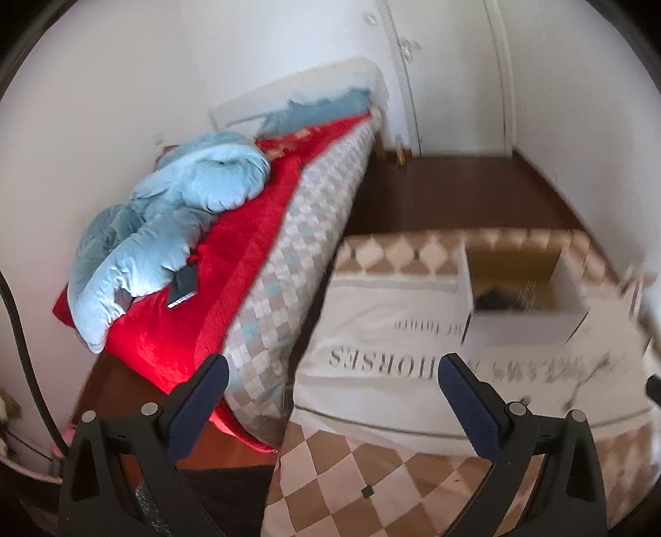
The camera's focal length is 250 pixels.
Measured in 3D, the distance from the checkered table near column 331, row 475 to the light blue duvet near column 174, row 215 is 66.1 centimetres.
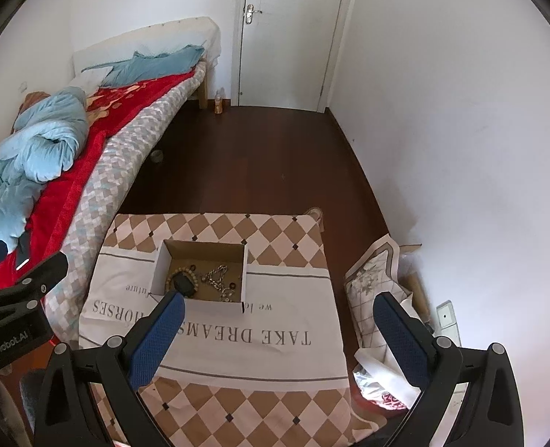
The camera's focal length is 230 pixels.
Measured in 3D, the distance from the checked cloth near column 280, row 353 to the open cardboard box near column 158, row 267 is 29.0 centimetres.
